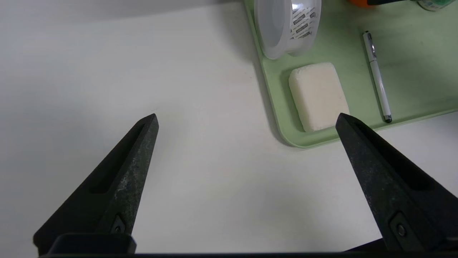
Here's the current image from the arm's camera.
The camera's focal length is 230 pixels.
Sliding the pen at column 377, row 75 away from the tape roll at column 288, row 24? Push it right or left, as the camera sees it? Right.
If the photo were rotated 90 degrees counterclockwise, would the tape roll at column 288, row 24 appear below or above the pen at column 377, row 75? Below.
